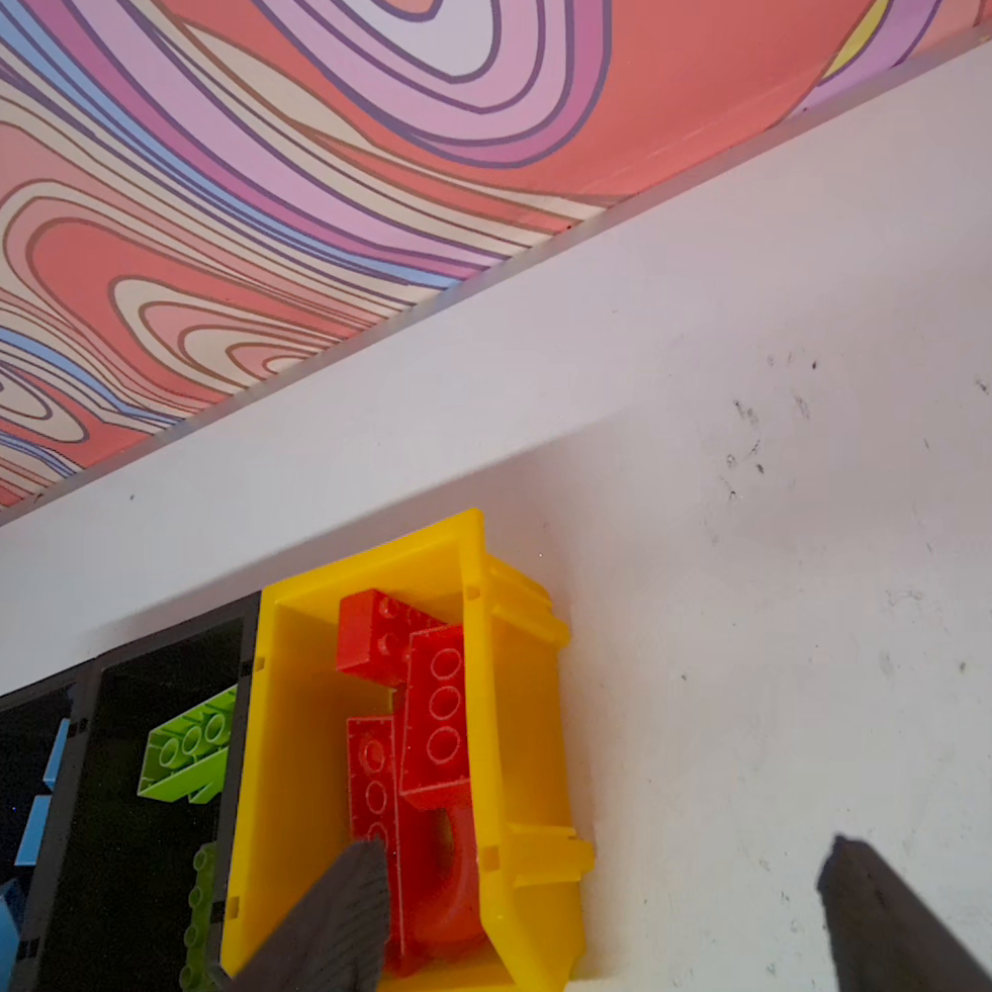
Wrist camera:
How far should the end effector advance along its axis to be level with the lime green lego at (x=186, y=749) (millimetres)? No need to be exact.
194 mm ahead.

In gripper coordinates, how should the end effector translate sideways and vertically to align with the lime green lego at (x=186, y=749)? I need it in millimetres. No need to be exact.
It's 204 mm to the left and 178 mm down in the gripper's frame.

